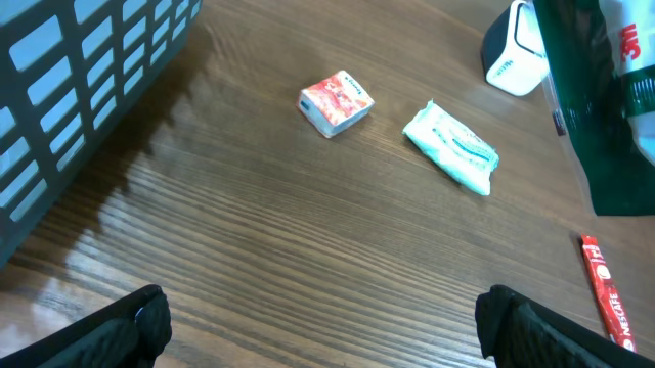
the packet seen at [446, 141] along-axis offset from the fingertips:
29.8 cm.
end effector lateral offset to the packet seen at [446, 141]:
Right 13.8 cm.
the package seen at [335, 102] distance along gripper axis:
28.3 cm.
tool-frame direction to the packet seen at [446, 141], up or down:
Down.
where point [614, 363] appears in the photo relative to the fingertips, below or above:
Below.
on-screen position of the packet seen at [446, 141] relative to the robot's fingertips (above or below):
Above.
